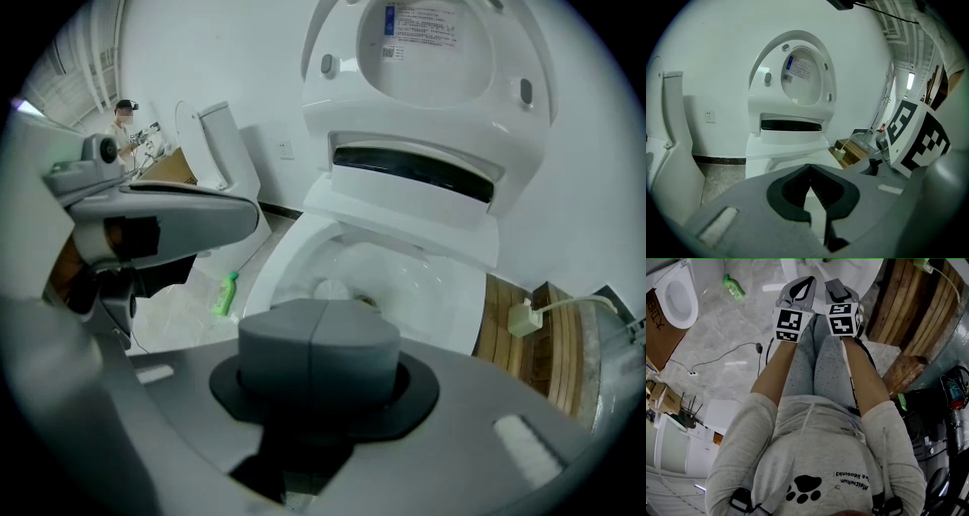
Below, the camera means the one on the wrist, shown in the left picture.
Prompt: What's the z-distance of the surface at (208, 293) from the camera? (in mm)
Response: 743

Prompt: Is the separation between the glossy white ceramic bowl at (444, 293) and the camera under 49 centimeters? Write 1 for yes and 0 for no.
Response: 1

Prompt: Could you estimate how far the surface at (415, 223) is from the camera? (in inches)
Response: 9.7

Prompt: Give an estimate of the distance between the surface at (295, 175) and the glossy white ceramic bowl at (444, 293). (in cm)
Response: 72.9

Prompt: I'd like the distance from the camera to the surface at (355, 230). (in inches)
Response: 13.8

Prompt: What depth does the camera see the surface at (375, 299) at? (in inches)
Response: 16.9

